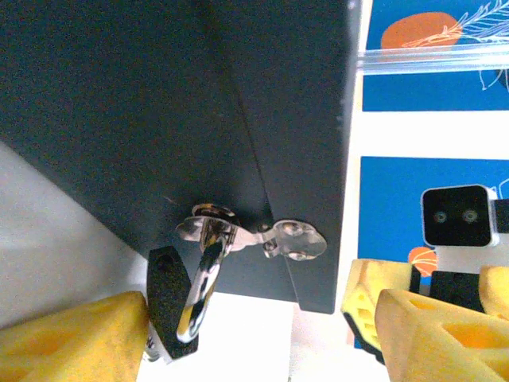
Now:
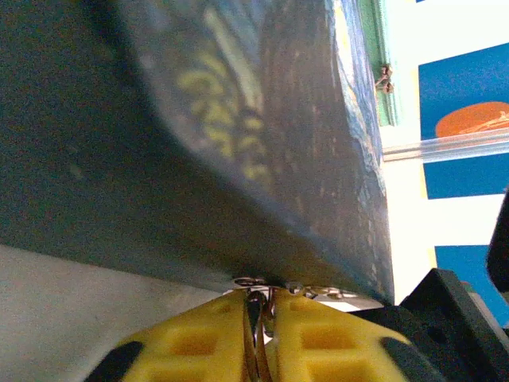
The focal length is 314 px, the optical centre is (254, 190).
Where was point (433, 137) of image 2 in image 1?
[378, 47]
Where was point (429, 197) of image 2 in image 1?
[364, 110]
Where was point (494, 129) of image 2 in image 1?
[433, 45]
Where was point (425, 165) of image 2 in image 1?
[364, 77]
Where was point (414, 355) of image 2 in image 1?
on the gripper
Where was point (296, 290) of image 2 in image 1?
moved
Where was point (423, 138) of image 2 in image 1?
[368, 47]
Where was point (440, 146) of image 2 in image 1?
[381, 58]
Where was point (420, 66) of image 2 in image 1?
out of view
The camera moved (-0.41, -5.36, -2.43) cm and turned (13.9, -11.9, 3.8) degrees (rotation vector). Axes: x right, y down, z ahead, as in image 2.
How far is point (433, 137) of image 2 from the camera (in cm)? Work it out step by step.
Same point in image 1: (378, 47)
Lens distortion: small
With the camera's turn undone = (378, 47) rotated by (-13.9, 11.9, -3.8) degrees = (439, 112)
Parallax in y = 112 - 137 = -25 px
Pixels from centre = 112 - 190 = -78 px
Depth = (focal length × move down - pixels from centre × move ahead) / parallax = (314 × (-5.36) - (-78) × (-2.43)) / (-25) = (-1683.04 - 189.54) / (-25) = -1872.58 / (-25) = 74.9 cm
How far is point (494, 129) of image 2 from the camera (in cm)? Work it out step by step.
Same point in image 1: (433, 45)
Lens distortion: small
With the camera's turn undone = (433, 45) rotated by (-13.9, 11.9, -3.8) degrees = (502, 102)
Parallax in y = 102 - 129 = -27 px
Pixels from centre = 102 - 190 = -88 px
Depth = (focal length × move down - pixels from centre × move ahead) / parallax = (314 × (-5.36) - (-88) × (-2.43)) / (-27) = (-1683.04 - 213.84) / (-27) = -1896.88 / (-27) = 70.3 cm
